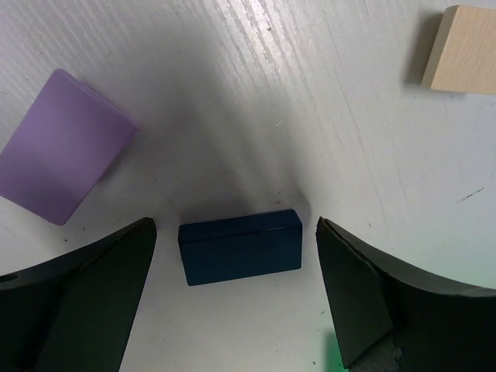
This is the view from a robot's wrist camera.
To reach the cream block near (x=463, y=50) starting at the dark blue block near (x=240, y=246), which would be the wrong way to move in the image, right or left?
left

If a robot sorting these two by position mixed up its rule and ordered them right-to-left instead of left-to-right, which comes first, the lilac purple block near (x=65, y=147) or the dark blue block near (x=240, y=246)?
the dark blue block

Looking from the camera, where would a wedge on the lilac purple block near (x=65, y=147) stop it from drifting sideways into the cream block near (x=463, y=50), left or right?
right

